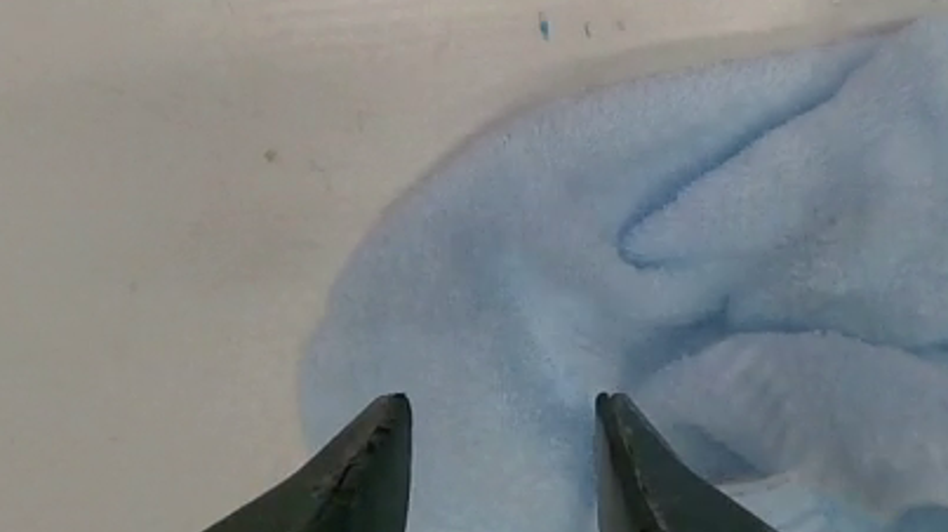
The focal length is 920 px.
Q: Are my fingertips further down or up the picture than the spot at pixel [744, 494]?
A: Up.
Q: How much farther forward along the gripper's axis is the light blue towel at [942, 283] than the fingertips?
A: About 50 millimetres.
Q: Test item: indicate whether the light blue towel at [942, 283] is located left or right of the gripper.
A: Right.
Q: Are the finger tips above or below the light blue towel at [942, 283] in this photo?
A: Below.
